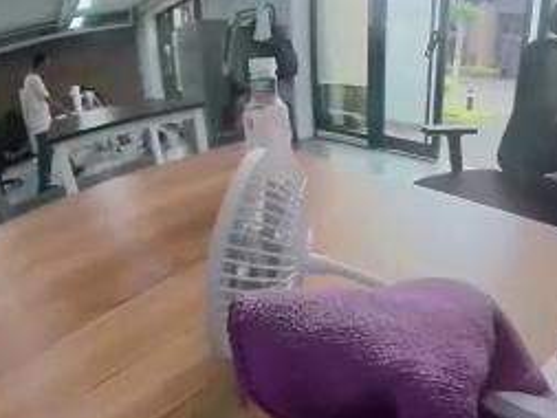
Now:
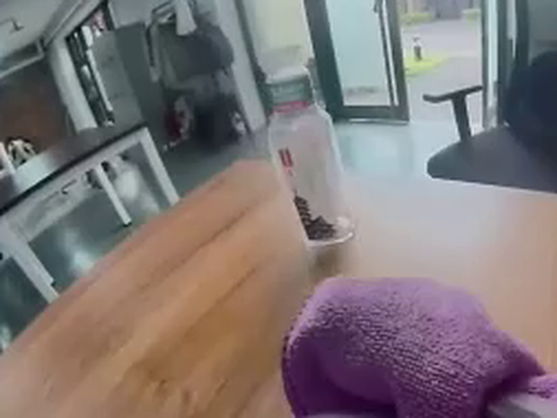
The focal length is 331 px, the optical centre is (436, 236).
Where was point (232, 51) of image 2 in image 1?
[297, 65]
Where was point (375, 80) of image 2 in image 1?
[415, 117]
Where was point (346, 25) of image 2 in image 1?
[400, 63]
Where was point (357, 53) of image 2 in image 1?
[404, 90]
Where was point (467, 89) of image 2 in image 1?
[463, 129]
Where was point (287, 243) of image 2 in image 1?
hidden
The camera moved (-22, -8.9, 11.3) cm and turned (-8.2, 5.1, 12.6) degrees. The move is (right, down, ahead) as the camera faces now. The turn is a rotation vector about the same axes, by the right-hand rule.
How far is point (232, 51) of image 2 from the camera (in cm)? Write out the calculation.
Match in image 1: (297, 65)
Lens distortion: too large to triangulate
Depth ≈ 269.9 cm
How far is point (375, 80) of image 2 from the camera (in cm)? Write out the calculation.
Match in image 1: (415, 117)
Lens distortion: too large to triangulate
Depth ≈ 277.8 cm
